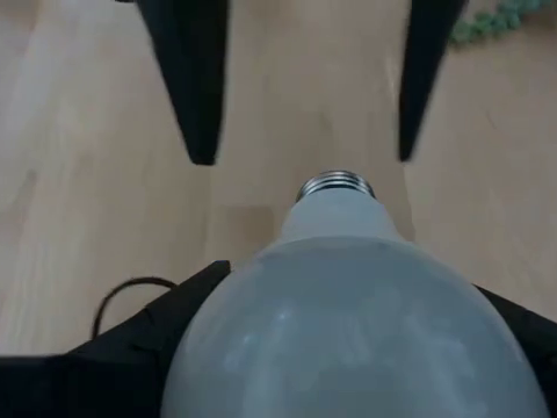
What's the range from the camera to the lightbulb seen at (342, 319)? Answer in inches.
approx. 2.2 inches
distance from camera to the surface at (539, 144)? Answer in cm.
approx. 23.5 centimetres
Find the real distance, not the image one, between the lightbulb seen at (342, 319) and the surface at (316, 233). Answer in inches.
approx. 0.7 inches
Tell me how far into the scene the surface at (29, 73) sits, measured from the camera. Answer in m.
approx. 0.316 metres
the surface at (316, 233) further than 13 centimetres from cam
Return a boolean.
false
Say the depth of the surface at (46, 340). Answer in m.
approx. 0.222 metres
